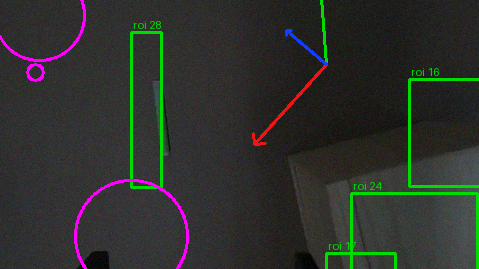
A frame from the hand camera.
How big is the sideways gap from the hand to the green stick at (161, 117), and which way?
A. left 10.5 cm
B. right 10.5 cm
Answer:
A.
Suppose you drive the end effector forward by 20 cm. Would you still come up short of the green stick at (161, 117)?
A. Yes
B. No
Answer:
A.
